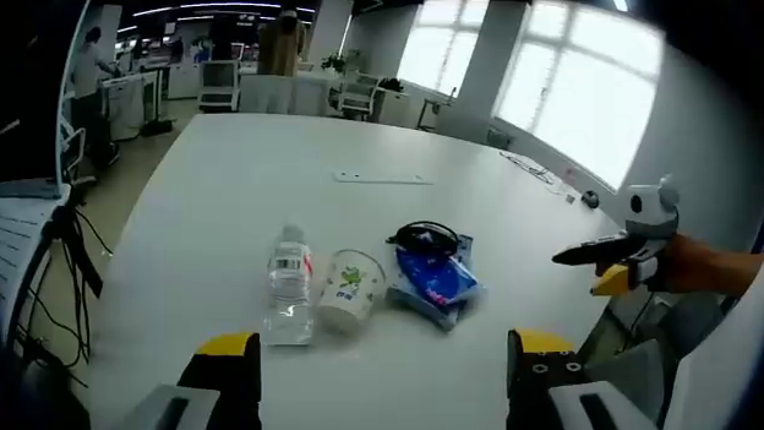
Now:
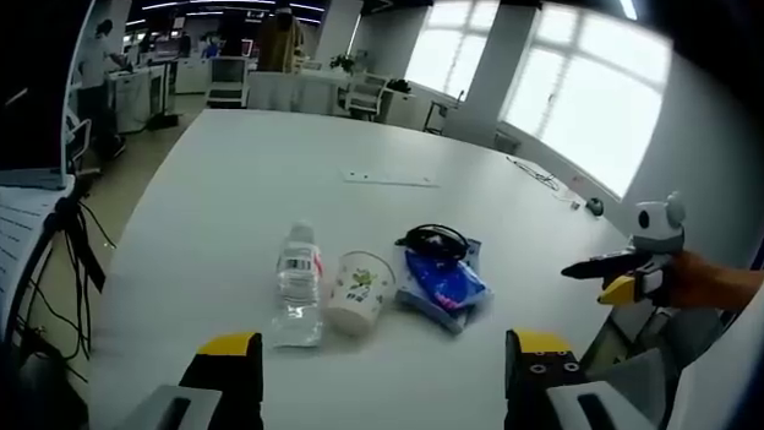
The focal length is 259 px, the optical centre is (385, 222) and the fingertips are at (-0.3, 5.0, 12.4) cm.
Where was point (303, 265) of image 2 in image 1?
[293, 264]
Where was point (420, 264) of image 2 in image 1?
[411, 261]
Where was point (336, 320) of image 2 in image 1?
[326, 318]
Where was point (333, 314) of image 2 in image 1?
[324, 312]
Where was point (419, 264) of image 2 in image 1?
[410, 261]
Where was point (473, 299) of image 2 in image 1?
[464, 295]
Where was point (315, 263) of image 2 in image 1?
[305, 263]
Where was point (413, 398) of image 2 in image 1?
[406, 395]
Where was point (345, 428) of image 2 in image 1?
[340, 425]
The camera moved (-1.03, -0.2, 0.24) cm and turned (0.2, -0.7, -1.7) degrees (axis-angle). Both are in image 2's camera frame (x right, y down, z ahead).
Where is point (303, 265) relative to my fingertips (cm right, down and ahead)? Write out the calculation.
Match in image 1: (293, 264)
Lens distortion: small
Without the rotation = (293, 264) rotated by (-0.2, 0.7, 1.7) degrees = (295, 262)
Shift in x = 295 - 303 = -8 px, too small to triangulate
Depth: about 27.1 cm
Right of the camera: about -9.0 cm
Down from the camera: about 4.7 cm
From the fingertips = (right, down, depth) - fingertips = (-9.0, 4.7, 27.1) - (-0.3, 5.0, 12.4) = (-8.7, -0.3, 14.7) cm
Is that point where the fingertips would close? no
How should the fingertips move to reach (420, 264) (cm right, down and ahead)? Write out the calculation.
Match in image 1: (411, 261)
Lens distortion: small
Without the rotation = (411, 261) rotated by (-0.2, 0.7, 1.7) degrees = (413, 263)
Shift in x = 413 - 420 = -7 px, too small to triangulate
Depth: about 38.7 cm
Right of the camera = (x - centre x) * depth / focal length = (420 - 385) * 38.7 / 259 = 5.2 cm
Down from the camera = (y - centre y) * depth / focal length = (264 - 222) * 38.7 / 259 = 6.3 cm
From the fingertips = (right, down, depth) - fingertips = (5.2, 6.3, 38.7) - (-0.3, 5.0, 12.4) = (5.5, 1.3, 26.3) cm
Is that point where the fingertips would close? no
